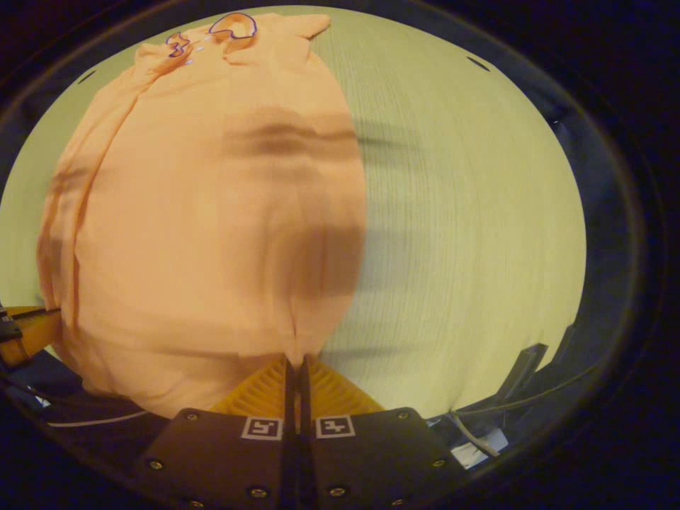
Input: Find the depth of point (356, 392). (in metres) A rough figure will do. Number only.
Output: 0.09
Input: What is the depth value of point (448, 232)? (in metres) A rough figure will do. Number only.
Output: 0.14
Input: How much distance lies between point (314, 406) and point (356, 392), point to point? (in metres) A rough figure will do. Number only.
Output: 0.02
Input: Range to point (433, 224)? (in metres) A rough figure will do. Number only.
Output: 0.14
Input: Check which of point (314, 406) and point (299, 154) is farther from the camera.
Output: point (299, 154)
